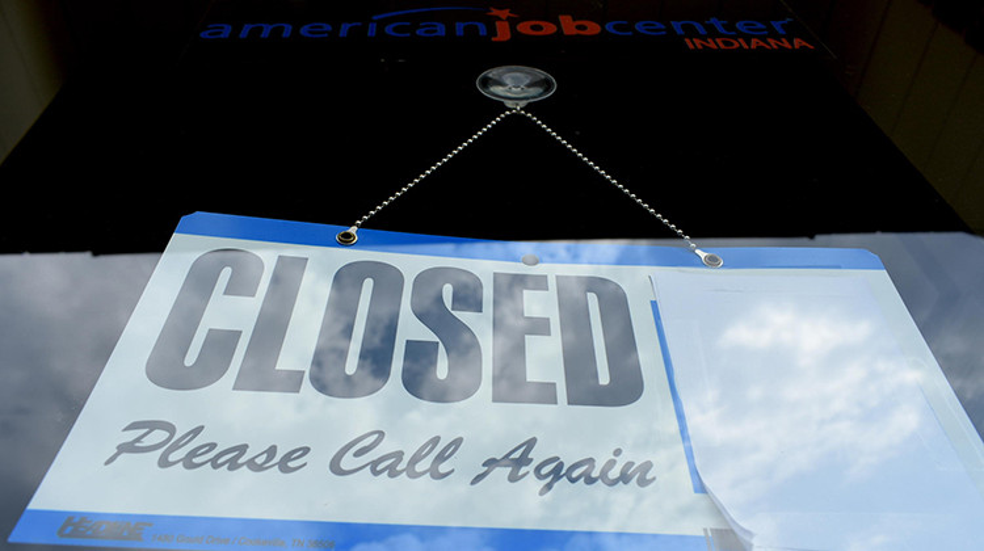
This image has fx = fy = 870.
### What distance is the suction cup at column 516, row 84 from the camera at? Tell me briefly.
About 0.438 m.

### How far from the blue sign border at column 522, row 249 is the suction cup at column 516, row 84? Tell me briefly.
Best guess: 0.124 m.

### Does pixel column 184, row 207 lie beyond 0.3 m of the camera?
yes

### What distance is the blue sign border at column 522, row 249 from the camera at? Tell me briefly.
Close to 0.348 m.

